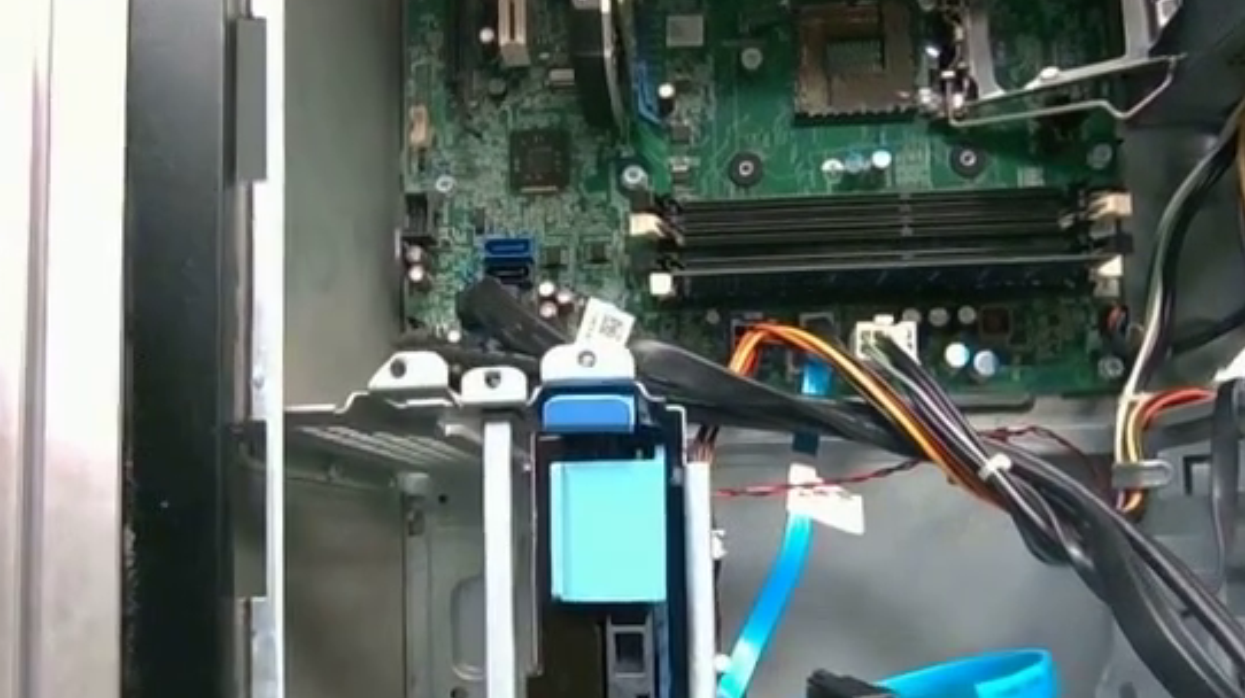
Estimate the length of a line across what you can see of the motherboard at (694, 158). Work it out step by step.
Physical size ≈ 24.8 cm
Opposite edges: (404, 154), (1118, 166)
Apparent size = √((1118 − 404)² + (166 − 154)²) = 714 px
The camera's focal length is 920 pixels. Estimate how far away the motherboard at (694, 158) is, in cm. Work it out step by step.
Depth = focal length × physical size ÷ apparent size = 920 × 24.8 ÷ 714 = 32.0 cm
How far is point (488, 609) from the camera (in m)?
0.176
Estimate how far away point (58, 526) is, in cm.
34.9
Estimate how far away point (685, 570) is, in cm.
18.2
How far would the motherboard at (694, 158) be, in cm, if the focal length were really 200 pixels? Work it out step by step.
Depth = focal length × physical size ÷ apparent size = 200 × 24.8 ÷ 714 = 6.9 cm
